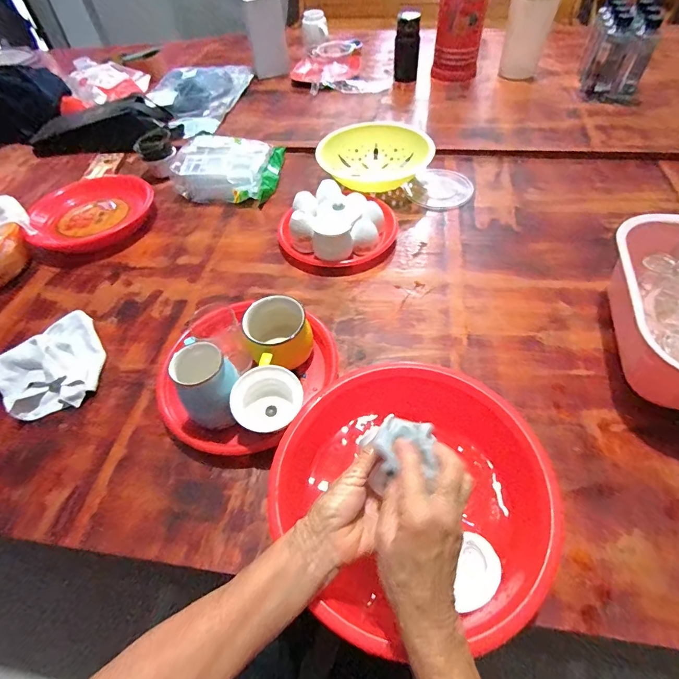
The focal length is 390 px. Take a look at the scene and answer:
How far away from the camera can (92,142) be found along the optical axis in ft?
3.373

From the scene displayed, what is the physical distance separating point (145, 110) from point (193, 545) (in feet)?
3.506

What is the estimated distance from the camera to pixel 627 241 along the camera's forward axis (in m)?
0.555

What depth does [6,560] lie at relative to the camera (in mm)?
953

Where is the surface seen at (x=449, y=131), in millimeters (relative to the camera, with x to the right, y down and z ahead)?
(271, -514, 960)

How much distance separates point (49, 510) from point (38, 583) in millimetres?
754

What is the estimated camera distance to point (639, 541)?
42.4 centimetres

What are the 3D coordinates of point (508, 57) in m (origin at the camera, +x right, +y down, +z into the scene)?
(0.483, -0.806, 1.111)

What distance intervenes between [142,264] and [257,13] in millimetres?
907

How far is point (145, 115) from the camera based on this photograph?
102.6 centimetres

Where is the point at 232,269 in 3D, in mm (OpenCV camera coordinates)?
(-202, -133, 734)

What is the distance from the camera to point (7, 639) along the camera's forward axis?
929 mm

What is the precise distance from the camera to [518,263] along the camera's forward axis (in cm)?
68.5

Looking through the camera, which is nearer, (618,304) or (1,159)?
(618,304)

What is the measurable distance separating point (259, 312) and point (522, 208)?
0.569 meters

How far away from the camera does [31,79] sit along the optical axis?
106.7 centimetres

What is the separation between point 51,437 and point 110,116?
0.872 meters

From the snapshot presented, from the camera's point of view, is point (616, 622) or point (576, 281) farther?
point (576, 281)

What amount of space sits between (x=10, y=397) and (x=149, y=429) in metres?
0.236

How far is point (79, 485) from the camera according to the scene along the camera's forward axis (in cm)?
50.3

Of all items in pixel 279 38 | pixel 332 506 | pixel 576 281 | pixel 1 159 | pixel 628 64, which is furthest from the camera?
pixel 279 38

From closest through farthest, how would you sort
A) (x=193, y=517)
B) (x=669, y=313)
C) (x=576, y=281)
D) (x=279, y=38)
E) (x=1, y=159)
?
(x=193, y=517)
(x=669, y=313)
(x=576, y=281)
(x=1, y=159)
(x=279, y=38)

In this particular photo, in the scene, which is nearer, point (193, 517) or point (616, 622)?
point (616, 622)
